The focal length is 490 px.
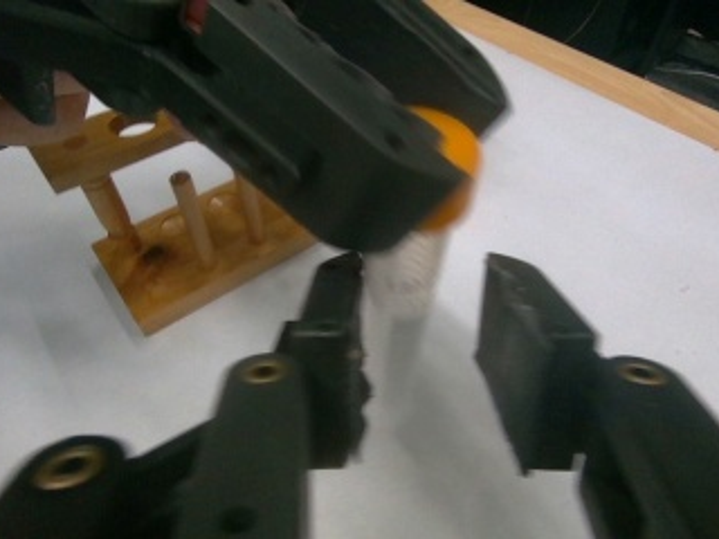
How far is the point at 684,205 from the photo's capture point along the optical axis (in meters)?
0.32

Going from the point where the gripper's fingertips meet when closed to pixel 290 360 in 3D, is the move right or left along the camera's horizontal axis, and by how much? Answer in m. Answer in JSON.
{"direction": "left", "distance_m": 0.023}

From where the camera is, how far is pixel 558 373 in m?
0.07

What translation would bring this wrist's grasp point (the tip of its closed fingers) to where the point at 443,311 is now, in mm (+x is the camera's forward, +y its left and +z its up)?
(151, -33, -16)

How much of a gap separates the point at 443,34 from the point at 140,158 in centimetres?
18.0

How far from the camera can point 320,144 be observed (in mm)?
63

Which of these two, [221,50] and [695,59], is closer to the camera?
[221,50]

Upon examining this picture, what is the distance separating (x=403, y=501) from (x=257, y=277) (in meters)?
0.14

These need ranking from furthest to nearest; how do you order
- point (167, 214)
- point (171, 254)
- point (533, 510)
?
1. point (167, 214)
2. point (171, 254)
3. point (533, 510)

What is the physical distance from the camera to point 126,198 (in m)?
0.33

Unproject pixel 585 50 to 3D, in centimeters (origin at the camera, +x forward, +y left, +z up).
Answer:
(143.2, -67.7, 65.6)

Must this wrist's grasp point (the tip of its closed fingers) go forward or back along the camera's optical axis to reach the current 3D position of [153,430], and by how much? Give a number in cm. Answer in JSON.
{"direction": "forward", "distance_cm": 10.9}

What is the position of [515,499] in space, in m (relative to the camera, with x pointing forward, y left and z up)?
(0.200, -0.065, -0.095)

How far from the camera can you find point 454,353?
0.24m

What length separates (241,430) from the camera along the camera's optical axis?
0.197 ft

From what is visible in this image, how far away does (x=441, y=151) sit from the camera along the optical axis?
0.08 m

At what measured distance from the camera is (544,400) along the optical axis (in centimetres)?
7.4

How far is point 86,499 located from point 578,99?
0.44 metres

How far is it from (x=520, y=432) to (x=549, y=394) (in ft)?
0.04

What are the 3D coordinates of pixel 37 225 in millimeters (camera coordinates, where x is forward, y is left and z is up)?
(307, 200, 27)

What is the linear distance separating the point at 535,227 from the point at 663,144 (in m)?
0.15

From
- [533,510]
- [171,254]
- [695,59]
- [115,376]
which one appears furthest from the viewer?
[695,59]

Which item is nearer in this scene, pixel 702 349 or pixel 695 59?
pixel 702 349

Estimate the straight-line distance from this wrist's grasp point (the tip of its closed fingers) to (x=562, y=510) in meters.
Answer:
0.14

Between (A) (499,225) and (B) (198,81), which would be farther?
(A) (499,225)

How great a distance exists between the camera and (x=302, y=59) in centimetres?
6.3

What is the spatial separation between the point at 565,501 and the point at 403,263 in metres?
0.16
